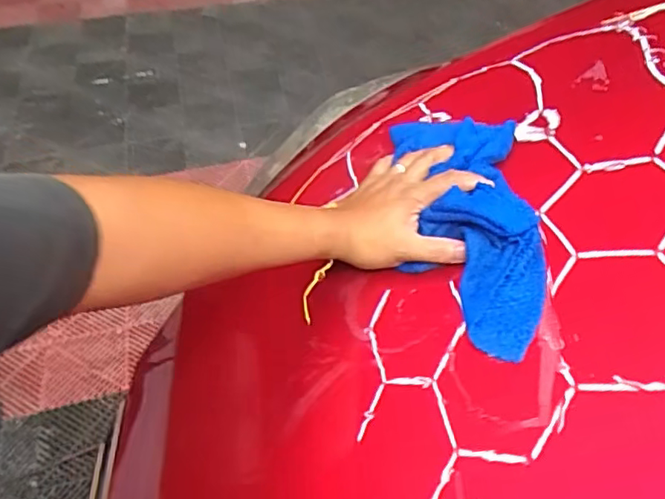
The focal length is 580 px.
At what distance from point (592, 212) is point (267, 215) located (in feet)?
4.596

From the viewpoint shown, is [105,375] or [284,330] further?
[105,375]

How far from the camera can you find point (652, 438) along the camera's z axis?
1344mm

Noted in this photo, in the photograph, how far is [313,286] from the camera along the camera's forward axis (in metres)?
0.559

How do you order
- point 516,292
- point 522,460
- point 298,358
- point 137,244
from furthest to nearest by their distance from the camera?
point 522,460 > point 298,358 > point 516,292 > point 137,244

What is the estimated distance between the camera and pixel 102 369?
5.539 feet

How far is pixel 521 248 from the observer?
0.501 meters

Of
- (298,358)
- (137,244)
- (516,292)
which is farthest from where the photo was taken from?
(298,358)

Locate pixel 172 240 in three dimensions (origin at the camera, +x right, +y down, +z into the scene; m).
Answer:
(-0.116, -0.007, 0.442)

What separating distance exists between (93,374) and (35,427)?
177mm

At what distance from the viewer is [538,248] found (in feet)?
1.652

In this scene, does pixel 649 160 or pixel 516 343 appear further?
pixel 649 160

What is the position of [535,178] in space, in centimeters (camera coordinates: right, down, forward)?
(55.9, -19.5, 153.0)

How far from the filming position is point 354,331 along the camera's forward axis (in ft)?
1.769

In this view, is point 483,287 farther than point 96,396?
No

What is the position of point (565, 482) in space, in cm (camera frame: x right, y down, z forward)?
(57.4, 57.2, 137.2)

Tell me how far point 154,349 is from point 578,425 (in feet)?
3.686

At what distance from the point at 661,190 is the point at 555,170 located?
14.21 inches

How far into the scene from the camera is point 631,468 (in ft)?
4.315

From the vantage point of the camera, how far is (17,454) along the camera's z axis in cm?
153.0

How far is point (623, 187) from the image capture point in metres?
1.556

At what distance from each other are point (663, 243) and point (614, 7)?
1.260 metres

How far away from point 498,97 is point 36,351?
138.9cm
